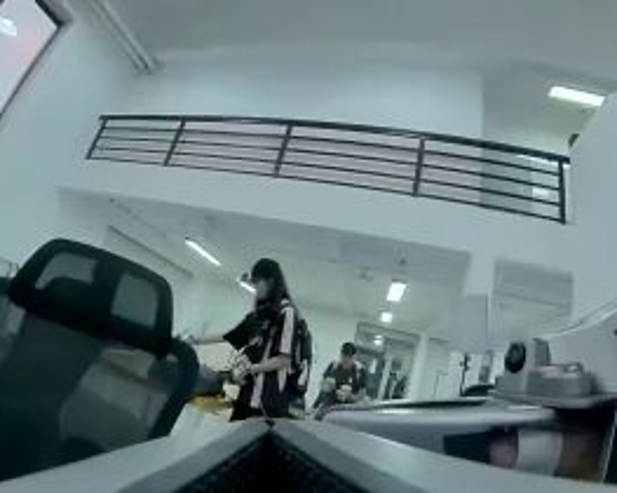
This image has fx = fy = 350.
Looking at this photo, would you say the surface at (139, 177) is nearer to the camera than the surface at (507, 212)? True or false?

false

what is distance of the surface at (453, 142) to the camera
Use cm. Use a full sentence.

The distance between the camera and the surface at (453, 142) comes out to 379 centimetres.

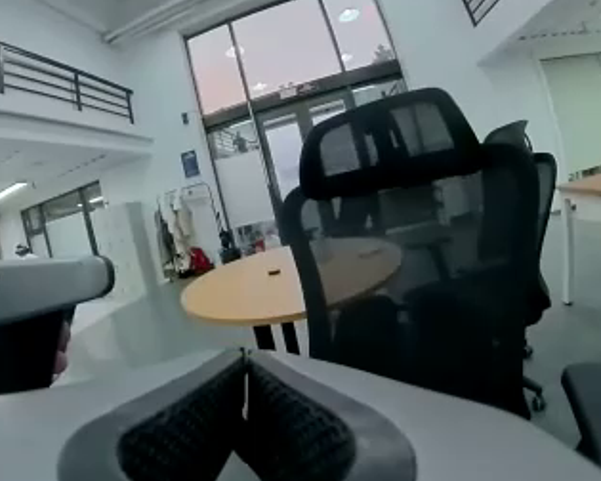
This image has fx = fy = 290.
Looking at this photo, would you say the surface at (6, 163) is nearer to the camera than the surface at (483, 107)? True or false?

true

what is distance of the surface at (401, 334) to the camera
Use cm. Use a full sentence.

The distance between the camera and the surface at (401, 334) comes out to 57 centimetres.

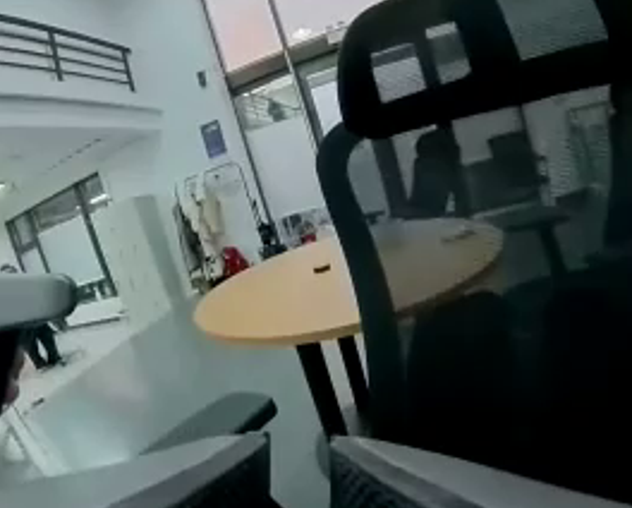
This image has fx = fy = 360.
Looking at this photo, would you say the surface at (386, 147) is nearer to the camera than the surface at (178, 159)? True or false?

true

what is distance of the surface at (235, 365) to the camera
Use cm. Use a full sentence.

The distance between the camera and the surface at (235, 365) comes out to 247 centimetres.

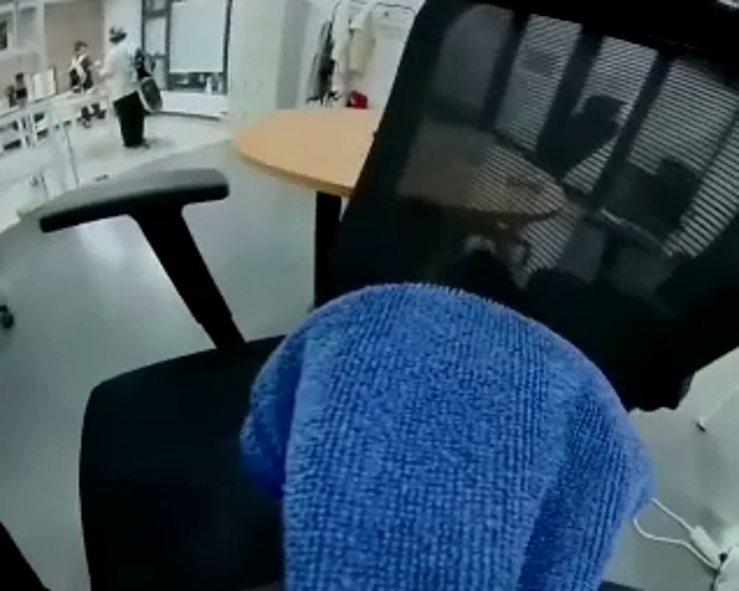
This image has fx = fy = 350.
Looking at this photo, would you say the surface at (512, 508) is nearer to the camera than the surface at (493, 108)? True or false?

true

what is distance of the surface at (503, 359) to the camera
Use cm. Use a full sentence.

The distance between the camera and the surface at (503, 359) comes out to 7 centimetres.

